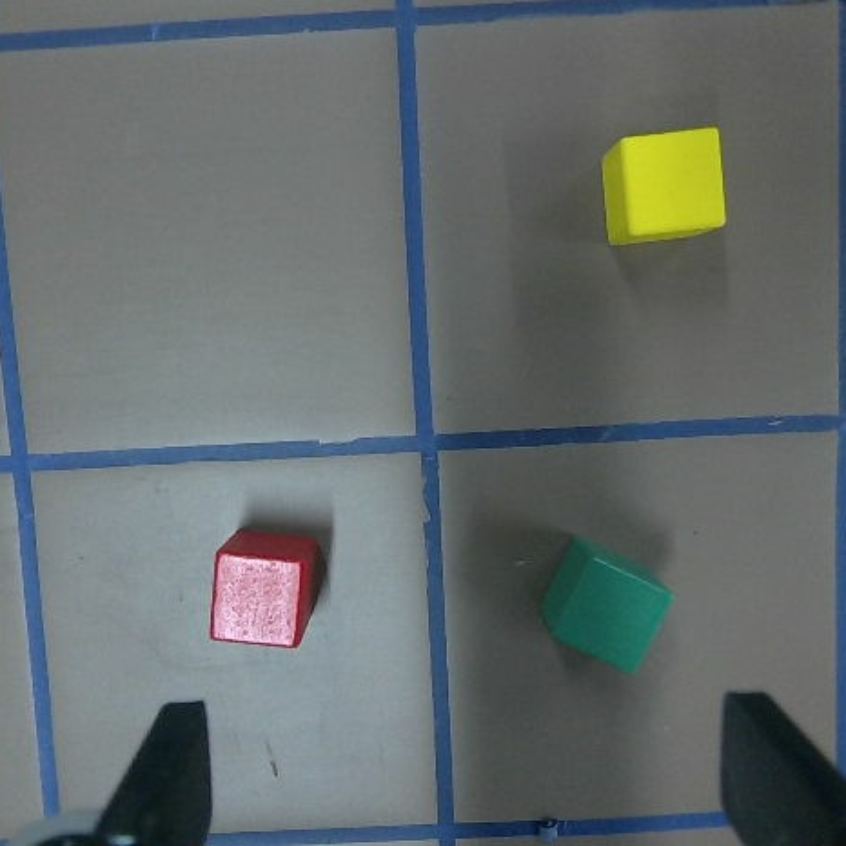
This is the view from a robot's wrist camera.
[request] If the camera were centred on the green cube at column 603, row 605 and should pan to centre the red block at column 265, row 572, which pan direction would be an error, right or left?
[reply] Right
[request] To tow the green cube at column 603, row 605 toward the nearer side edge of the picture, do you pull it right?
[reply] Yes
[request] If the yellow cube at column 661, row 178 is pushed straight away from the red block at column 265, row 572, which way does the yellow cube at column 661, row 178 slide in the image, right or left?
[reply] Right
